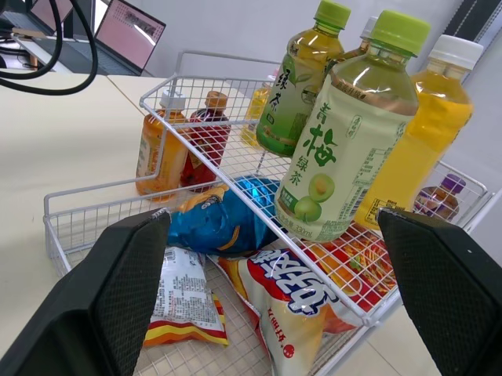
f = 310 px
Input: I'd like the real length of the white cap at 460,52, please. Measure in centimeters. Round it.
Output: about 3 centimeters
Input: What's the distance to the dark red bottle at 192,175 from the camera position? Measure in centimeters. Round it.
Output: about 45 centimeters
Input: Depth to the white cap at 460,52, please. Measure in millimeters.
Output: about 208 millimeters
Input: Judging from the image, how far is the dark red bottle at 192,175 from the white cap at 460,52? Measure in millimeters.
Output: about 346 millimeters
